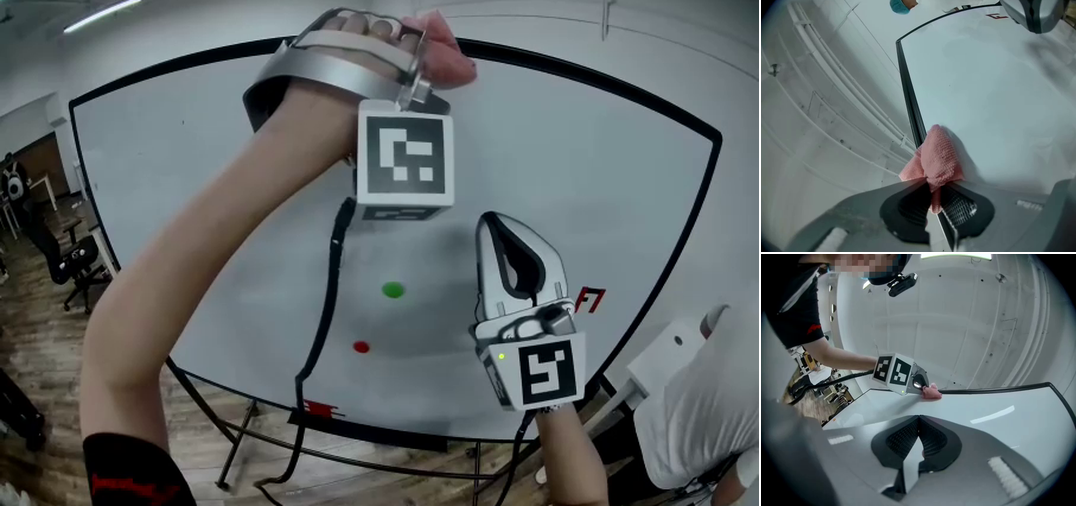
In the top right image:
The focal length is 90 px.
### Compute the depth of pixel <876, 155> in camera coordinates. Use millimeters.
2063 mm

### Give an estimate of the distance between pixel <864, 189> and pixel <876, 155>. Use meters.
0.810 m

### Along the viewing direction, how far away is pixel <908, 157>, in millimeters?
2404 mm

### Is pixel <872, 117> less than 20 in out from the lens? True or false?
false

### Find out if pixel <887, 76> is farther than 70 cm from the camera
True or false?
true

